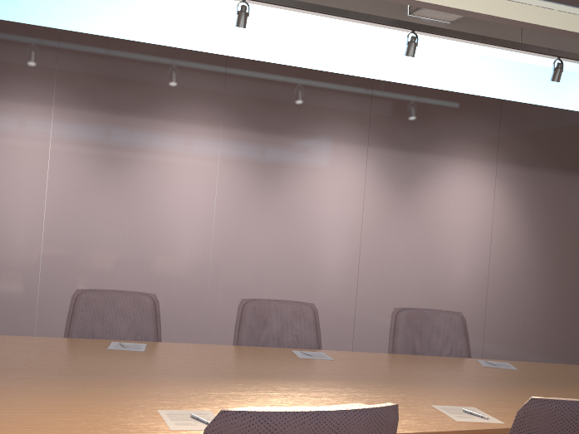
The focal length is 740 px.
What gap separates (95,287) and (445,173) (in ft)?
12.5

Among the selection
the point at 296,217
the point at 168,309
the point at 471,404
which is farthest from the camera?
the point at 296,217

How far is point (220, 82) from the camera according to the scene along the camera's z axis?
23.0 ft

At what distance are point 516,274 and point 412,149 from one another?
185cm

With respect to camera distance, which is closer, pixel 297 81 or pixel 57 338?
pixel 57 338

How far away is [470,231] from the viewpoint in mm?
8010

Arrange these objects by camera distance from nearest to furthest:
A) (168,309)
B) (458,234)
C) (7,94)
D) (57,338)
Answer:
(57,338), (7,94), (168,309), (458,234)

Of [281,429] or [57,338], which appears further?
[57,338]

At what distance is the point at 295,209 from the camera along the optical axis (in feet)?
23.9

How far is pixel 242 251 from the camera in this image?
23.2 feet

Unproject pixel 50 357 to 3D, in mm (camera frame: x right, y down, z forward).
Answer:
(-980, 575, 2955)

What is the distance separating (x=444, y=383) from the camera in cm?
315

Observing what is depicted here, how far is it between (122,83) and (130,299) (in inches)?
125

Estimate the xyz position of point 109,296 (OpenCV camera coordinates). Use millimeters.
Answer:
(-1005, 444, 4049)

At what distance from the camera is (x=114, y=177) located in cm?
664

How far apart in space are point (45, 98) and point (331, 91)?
9.10ft

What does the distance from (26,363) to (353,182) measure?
5.09 m

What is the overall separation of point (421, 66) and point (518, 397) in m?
5.73

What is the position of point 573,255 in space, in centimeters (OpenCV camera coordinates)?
(320, 43, 850)

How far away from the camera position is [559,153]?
332 inches

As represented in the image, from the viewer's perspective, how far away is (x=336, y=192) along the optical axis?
7438 mm

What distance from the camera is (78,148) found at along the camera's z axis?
652 cm
